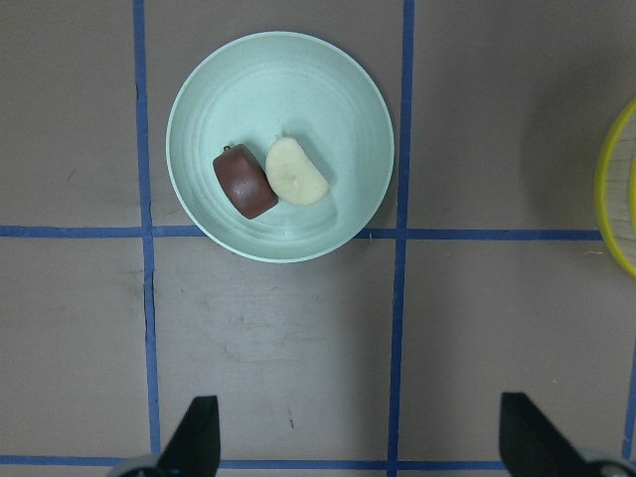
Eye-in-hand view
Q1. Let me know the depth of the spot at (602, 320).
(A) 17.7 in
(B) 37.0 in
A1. (A) 17.7 in

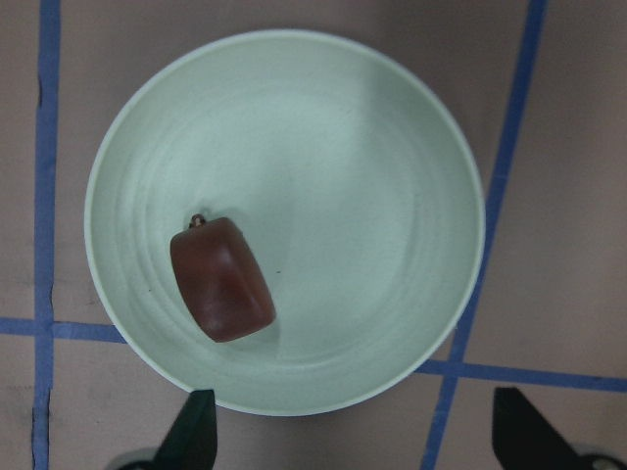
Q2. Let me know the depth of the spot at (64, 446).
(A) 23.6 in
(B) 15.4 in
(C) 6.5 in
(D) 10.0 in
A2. (D) 10.0 in

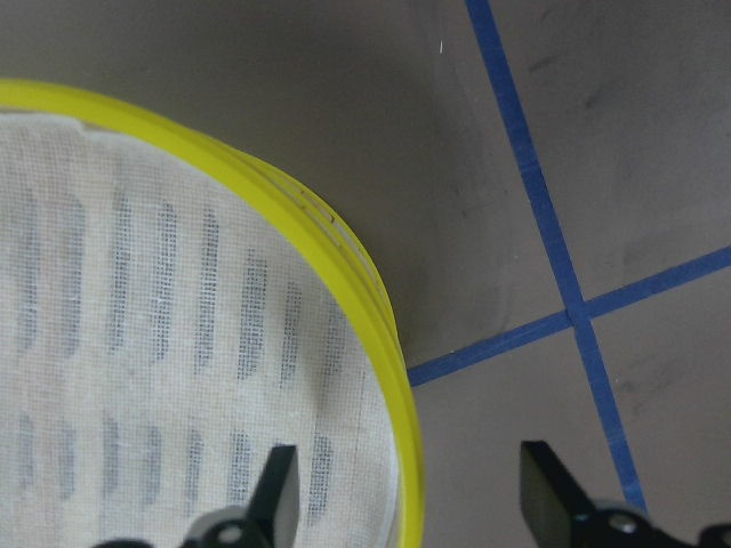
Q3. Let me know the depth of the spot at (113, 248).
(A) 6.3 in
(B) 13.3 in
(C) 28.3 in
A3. (A) 6.3 in

